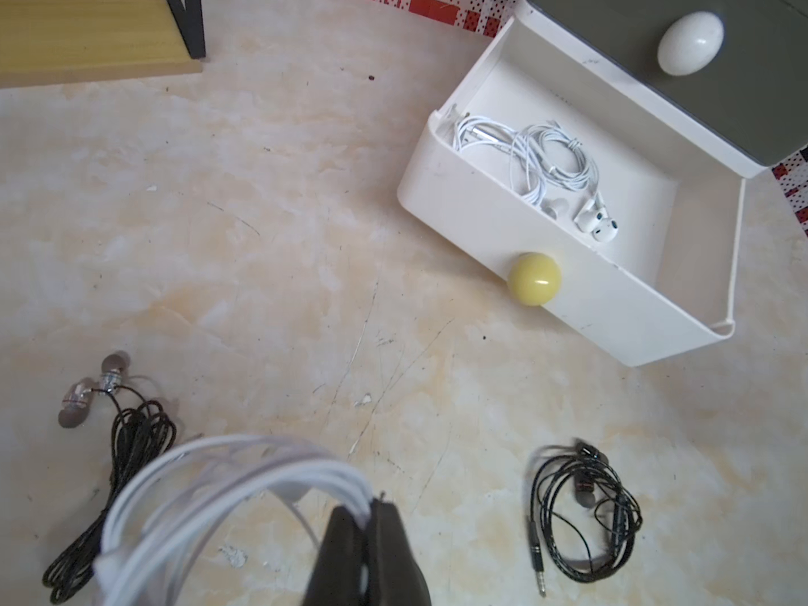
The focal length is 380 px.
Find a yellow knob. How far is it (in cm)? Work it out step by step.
Position in the image: (534, 273)
Edge pixels: (534, 253), (534, 305)
Span in the image = 305 - 253 = 52 px
Physical span ≈ 2.8 cm
Distance = focal length × physical span / span in the image = 380 × 2.8 / 52 = 20.5 cm
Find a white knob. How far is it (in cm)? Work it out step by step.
Position in the image: (690, 44)
Edge pixels: (671, 24), (709, 62)
Span in the image = √((709 - 671)² + (62 - 24)²) = 54 px
Physical span ≈ 2.9 cm
Distance = focal length × physical span / span in the image = 380 × 2.9 / 54 = 20.4 cm
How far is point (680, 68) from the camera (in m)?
0.219
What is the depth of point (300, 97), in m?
0.373
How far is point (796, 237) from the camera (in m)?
0.505
